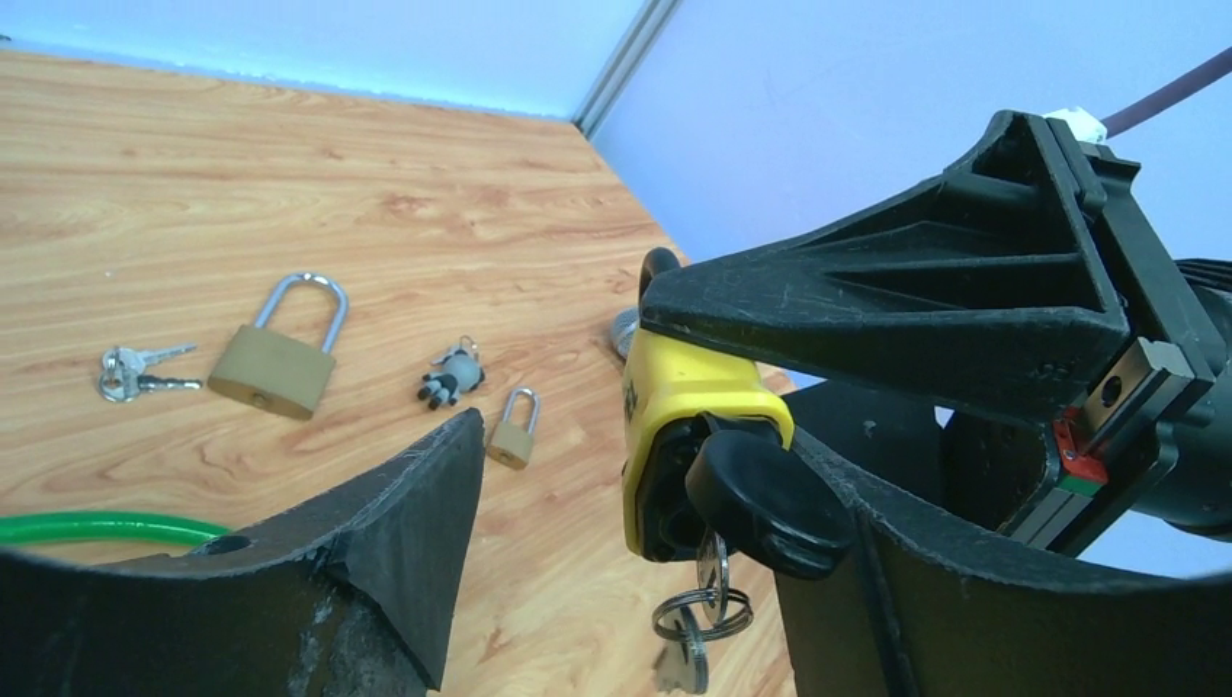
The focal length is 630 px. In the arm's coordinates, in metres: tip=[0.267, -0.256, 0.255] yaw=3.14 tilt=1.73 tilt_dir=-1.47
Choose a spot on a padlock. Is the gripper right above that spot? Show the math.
Padlock: at (270, 371)
Where the gripper would land: (621, 427)
Offset right in the image ≈ -0.103 m
Offset up in the image ≈ 0.169 m
Image right, in the arm's axes = (cos(yaw), sin(yaw)) = (cos(3.14), sin(3.14)) = (-1.000, 0.002)
Image up, in the arm's axes = (-sin(yaw), cos(yaw)) = (-0.002, -1.000)
Move = offset right * image right + offset up * image up = -0.103 * (-1.000, 0.002) + 0.169 * (-0.002, -1.000) = (0.103, -0.169) m
New position = tip + move = (0.267, -0.256) + (0.103, -0.169) = (0.370, -0.425) m
Length of the move = sqrt(0.103^2 + (-0.169)^2) = 0.198 m
Lined up (within 0.02 m)? 0.198 >= 0.02, so no
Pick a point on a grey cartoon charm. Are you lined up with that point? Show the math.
Grey cartoon charm: at (451, 381)
Where the gripper would land: (621, 427)
Offset right in the image ≈ -0.002 m
Offset up in the image ≈ 0.221 m
Image right, in the arm's axes = (cos(yaw), sin(yaw)) = (cos(3.14), sin(3.14)) = (-1.000, 0.002)
Image up, in the arm's axes = (-sin(yaw), cos(yaw)) = (-0.002, -1.000)
Move = offset right * image right + offset up * image up = -0.002 * (-1.000, 0.002) + 0.221 * (-0.002, -1.000) = (0.002, -0.221) m
New position = tip + move = (0.267, -0.256) + (0.002, -0.221) = (0.269, -0.477) m
Length of the move = sqrt(0.002^2 + (-0.221)^2) = 0.221 m
Lined up (within 0.02 m)? 0.221 >= 0.02, so no
